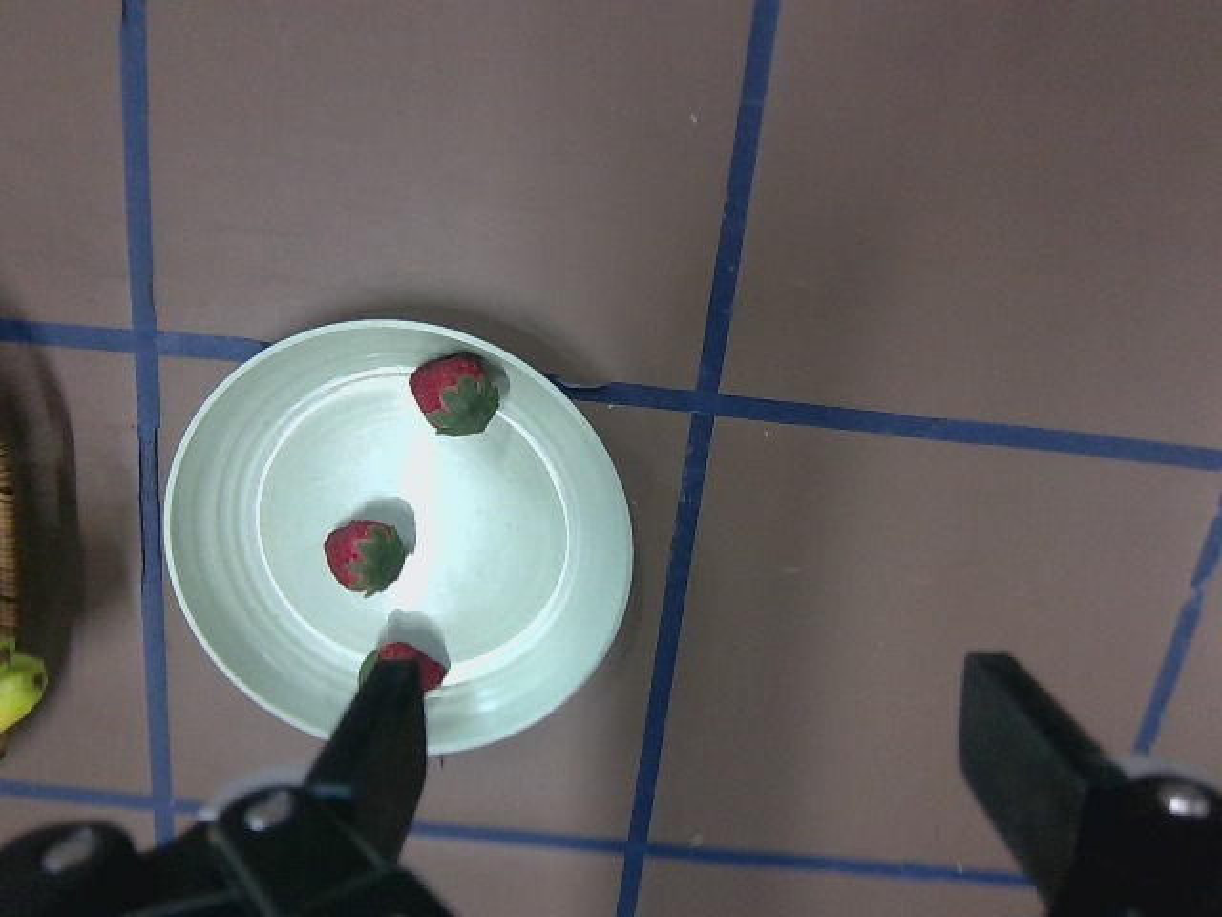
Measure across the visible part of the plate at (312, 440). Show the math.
Physical size ≈ 19.4 cm
Opposite edges: (167, 499), (630, 569)
Size in the image = √((630 − 167)² + (569 − 499)²) = 468 px
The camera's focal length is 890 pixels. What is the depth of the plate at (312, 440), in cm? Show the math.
Depth = focal length × physical size / size in the image = 890 × 19.4 / 468 = 36.9 cm
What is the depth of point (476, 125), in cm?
34.8
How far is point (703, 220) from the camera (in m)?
0.359
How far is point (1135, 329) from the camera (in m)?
0.373
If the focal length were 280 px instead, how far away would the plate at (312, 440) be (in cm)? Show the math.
Depth = focal length × physical size / size in the image = 280 × 19.4 / 468 = 11.6 cm
